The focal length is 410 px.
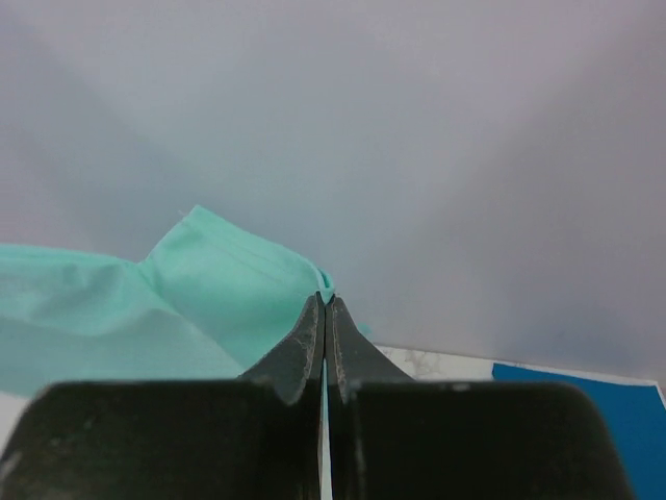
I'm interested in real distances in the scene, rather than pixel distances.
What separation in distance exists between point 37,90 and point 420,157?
1.507 ft

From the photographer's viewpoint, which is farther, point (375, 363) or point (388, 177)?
point (388, 177)

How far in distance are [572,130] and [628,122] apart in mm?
45

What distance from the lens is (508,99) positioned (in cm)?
38.2

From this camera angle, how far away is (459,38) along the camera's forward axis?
35.6 cm

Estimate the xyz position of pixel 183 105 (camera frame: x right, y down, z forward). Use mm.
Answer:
(-166, -164, 457)

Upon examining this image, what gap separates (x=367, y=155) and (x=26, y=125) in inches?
17.48

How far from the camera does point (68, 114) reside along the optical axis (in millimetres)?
496

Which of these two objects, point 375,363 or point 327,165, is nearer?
point 375,363

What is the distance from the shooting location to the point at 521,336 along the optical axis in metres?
0.60

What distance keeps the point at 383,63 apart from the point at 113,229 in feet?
1.57

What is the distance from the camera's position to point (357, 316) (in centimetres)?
64.3

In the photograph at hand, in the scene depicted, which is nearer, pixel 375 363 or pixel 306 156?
pixel 375 363

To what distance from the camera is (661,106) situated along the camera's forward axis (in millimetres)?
359

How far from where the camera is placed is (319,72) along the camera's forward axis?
0.40m

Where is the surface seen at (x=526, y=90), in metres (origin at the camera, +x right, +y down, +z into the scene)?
(0.180, -0.149, 0.373)

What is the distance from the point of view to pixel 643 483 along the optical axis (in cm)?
48.2

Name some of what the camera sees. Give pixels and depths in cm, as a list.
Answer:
- folded blue shirt (631, 425): 53.4 cm
